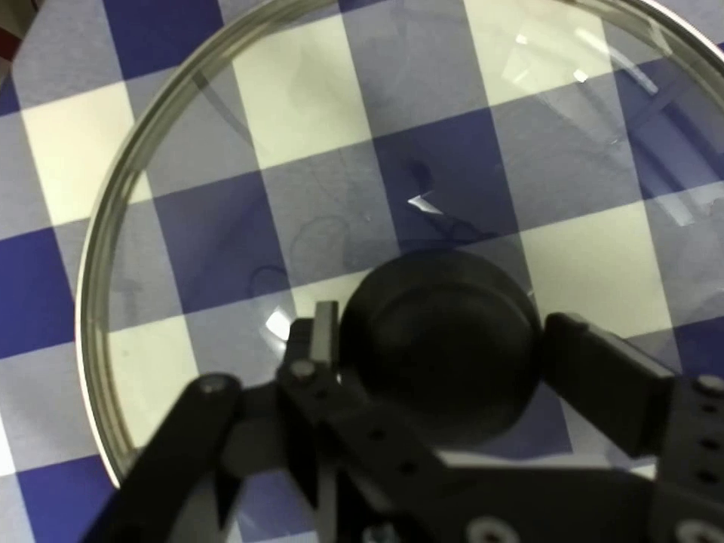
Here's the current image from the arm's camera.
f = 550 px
Prompt: the camera and the spot at pixel (402, 390) more than 90 mm apart? (yes/no)
Response: yes

Prompt: For the log: distance between the spot at pixel (332, 457) and the spot at pixel (489, 62)? Answer in millimeters. Number only.
Response: 142

Prompt: Next: the spot at pixel (332, 457) or the spot at pixel (479, 50), which is closer to the camera?
Response: spot at pixel (332, 457)

Prompt: the spot at pixel (656, 151) or the spot at pixel (228, 512) nearer to camera
Response: spot at pixel (228, 512)

